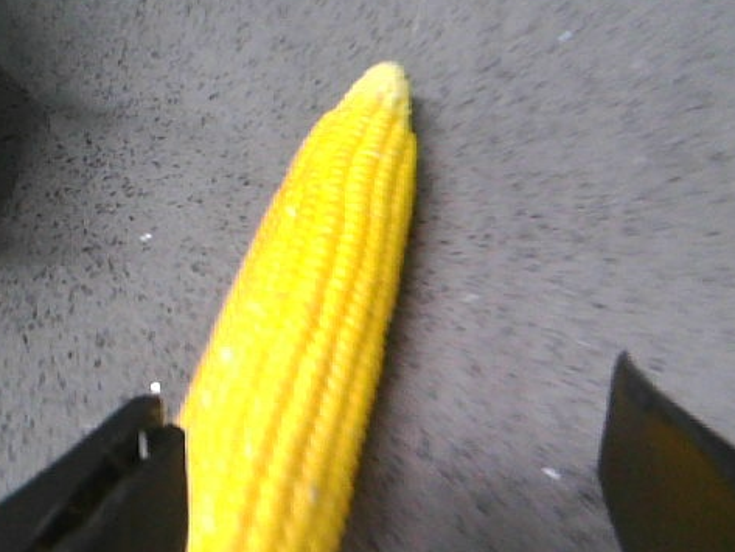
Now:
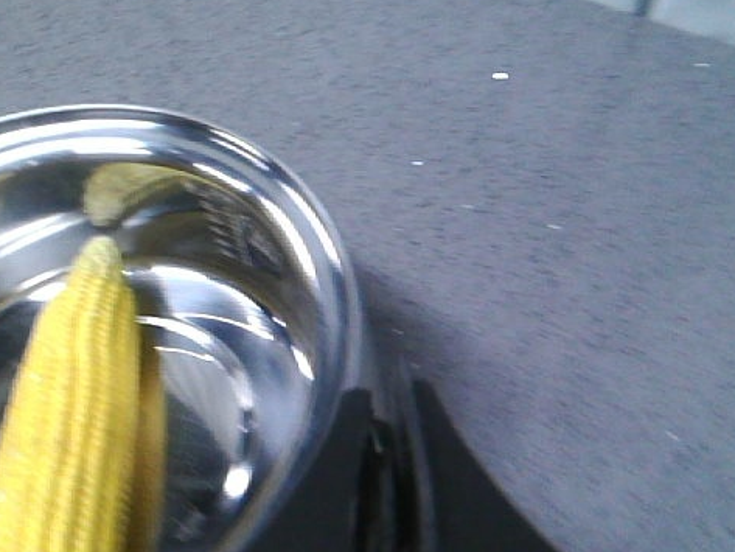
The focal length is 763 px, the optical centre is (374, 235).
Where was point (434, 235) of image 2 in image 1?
out of view
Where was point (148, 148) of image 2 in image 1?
out of view
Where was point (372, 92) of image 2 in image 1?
out of view
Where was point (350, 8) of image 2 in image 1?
out of view
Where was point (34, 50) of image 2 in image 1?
out of view
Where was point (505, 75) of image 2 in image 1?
out of view
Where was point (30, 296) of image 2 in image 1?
out of view
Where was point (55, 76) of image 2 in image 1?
out of view
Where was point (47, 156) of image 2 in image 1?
out of view
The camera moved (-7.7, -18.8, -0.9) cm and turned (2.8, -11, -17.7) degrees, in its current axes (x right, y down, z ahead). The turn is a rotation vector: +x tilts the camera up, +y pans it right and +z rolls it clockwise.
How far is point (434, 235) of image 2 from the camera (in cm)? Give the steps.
In image 1: out of view, so can't triangulate
Estimated depth ≈ 44.8 cm
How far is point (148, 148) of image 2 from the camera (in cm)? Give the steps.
In image 1: out of view, so can't triangulate
Estimated depth ≈ 32.7 cm
